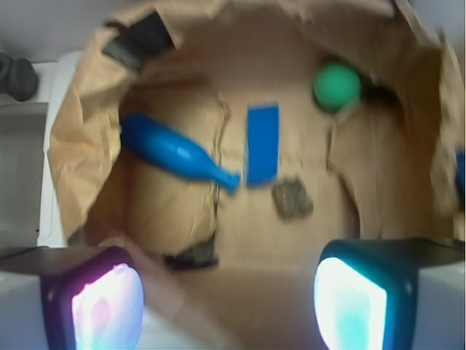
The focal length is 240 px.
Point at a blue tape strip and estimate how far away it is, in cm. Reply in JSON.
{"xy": [262, 143], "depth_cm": 20.8}
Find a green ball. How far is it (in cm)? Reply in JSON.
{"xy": [337, 86], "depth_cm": 20.5}
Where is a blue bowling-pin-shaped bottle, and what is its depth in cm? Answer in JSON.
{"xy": [175, 154], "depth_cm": 20.1}
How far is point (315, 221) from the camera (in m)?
0.22
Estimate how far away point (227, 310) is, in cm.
21.1
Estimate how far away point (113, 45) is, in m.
0.13
